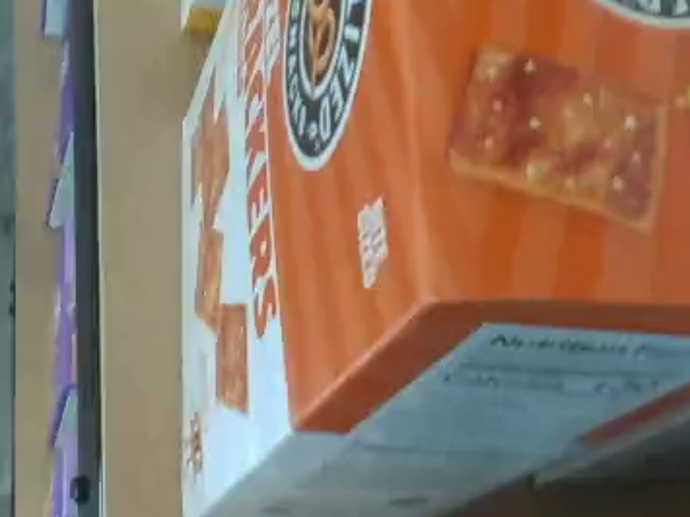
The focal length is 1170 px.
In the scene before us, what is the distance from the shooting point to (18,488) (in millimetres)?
971

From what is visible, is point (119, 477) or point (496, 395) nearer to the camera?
point (496, 395)

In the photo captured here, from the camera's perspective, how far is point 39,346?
40.09 inches

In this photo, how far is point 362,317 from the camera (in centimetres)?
19.2

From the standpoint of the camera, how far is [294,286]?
0.234m

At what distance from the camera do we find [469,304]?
16.6 centimetres

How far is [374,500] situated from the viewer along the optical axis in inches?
12.19

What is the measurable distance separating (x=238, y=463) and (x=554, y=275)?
0.437 ft

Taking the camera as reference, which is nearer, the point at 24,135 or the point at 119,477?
the point at 119,477

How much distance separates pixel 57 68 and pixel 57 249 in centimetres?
18.5

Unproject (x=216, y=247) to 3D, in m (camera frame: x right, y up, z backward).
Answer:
(-0.034, 0.003, -0.311)

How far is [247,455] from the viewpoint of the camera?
272mm

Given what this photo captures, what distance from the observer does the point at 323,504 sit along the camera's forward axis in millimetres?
314

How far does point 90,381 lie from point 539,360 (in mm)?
235

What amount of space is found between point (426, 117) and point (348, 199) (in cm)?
2.9

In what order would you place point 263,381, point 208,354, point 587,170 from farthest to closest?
point 208,354, point 263,381, point 587,170

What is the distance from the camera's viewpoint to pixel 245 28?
29.3 centimetres

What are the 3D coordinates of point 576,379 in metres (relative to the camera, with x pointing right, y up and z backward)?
(0.040, -0.021, -0.204)

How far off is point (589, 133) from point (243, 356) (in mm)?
121

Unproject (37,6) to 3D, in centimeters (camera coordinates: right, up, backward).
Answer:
(-29.5, 24.2, -114.1)

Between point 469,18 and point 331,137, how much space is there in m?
0.039

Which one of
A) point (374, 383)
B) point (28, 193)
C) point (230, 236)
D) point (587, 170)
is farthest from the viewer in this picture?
point (28, 193)

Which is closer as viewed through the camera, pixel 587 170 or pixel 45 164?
pixel 587 170
